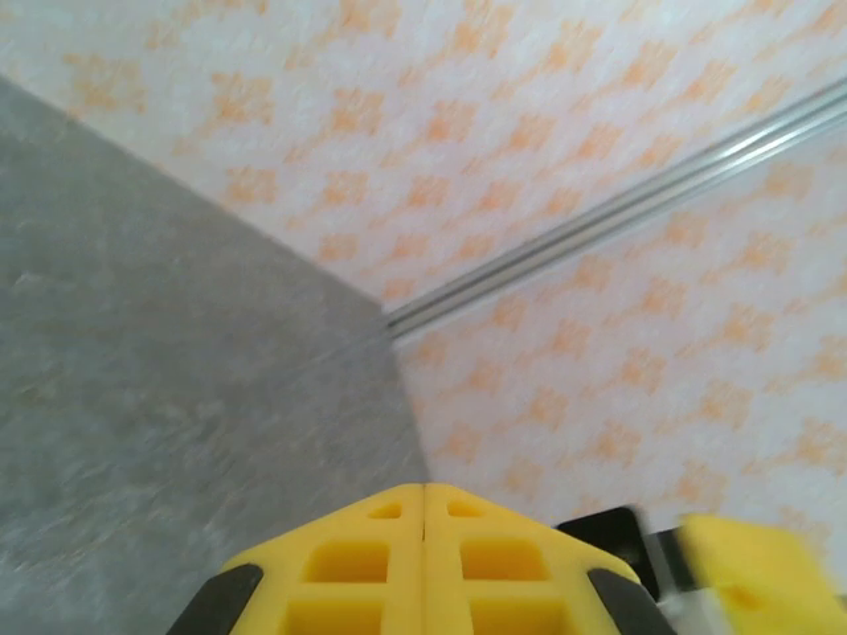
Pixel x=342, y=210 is 77 millimeters above the tabletop.
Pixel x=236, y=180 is 32 millimeters above the tabletop.
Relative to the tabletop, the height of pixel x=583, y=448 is 179 millimeters.
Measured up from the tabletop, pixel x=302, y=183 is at 72 millimeters.
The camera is 271 millimeters above the tabletop.
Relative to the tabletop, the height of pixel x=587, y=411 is 200 millimeters.
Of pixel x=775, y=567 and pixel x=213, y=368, pixel x=213, y=368 is lower.
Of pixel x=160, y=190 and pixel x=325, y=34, pixel x=160, y=190 is lower.
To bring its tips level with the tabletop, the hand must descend 228 millimeters.
